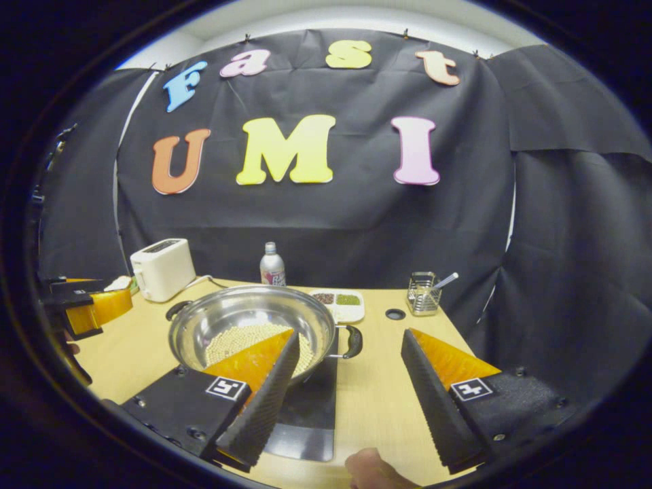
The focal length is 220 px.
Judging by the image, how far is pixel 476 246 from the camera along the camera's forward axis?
702mm

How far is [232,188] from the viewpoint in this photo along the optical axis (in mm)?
769

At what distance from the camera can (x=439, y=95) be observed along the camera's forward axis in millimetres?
593

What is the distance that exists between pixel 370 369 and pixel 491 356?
31.78 inches

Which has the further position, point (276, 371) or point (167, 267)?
point (167, 267)

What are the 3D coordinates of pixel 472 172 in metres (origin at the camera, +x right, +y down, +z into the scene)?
(0.546, -0.321, 0.646)

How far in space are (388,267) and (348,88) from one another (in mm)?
847

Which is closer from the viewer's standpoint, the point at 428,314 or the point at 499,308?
the point at 428,314

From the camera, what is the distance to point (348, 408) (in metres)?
0.243

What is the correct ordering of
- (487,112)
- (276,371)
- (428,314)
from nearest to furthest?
(276,371), (428,314), (487,112)

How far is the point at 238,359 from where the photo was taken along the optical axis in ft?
0.310

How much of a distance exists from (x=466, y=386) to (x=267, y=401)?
0.083m

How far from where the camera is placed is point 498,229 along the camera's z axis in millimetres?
671

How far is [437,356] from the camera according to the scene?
88 mm

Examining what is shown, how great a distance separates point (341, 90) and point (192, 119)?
0.667 metres

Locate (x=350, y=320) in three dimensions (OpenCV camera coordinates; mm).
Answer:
(57, 210, 498)

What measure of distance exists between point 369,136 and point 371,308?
26.29 inches

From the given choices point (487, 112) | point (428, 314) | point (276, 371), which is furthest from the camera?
point (487, 112)

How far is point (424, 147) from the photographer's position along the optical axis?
0.654 metres

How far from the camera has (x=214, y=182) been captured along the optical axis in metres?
0.752

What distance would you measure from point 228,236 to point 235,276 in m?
0.192

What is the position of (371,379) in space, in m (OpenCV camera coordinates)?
(0.074, 0.272, 0.309)
